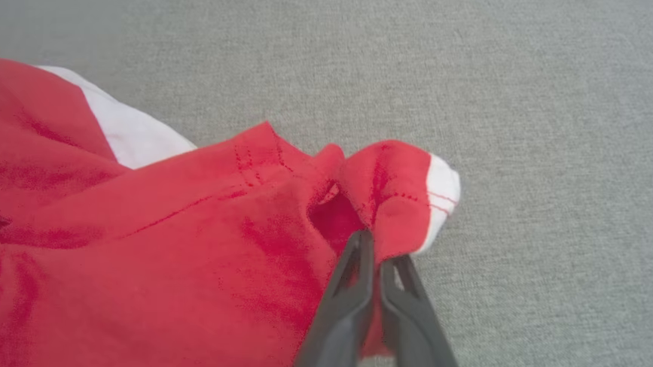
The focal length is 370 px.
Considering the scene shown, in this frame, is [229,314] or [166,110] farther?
[166,110]

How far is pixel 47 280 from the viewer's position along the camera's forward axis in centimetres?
14.2

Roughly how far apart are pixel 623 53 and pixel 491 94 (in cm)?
9.1

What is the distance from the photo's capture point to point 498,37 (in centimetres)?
21.6

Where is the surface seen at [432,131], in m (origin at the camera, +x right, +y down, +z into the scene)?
(0.053, -0.026, 0.183)

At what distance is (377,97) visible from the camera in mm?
197

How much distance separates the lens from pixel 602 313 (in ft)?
0.437

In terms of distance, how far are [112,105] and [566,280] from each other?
214 mm

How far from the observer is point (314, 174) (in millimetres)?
139

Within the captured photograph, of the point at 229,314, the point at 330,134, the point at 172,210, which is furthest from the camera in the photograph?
the point at 330,134

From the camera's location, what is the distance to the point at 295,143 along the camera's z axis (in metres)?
0.187

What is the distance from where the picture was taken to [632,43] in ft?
0.686

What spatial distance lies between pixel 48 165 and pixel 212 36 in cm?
12.1

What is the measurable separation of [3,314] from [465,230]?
0.176 m

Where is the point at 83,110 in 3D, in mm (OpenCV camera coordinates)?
(-107, -32, 176)

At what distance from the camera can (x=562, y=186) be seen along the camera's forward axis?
6.39 inches

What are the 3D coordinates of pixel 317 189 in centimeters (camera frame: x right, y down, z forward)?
(-0.3, 0.2, 13.5)

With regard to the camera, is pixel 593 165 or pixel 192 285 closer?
pixel 192 285

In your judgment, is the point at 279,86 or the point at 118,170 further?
the point at 279,86

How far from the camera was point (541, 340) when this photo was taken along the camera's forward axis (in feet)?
0.429

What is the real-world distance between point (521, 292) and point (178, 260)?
134 millimetres

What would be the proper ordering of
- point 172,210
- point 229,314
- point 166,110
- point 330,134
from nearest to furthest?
point 229,314 → point 172,210 → point 330,134 → point 166,110

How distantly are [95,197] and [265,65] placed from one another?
111mm
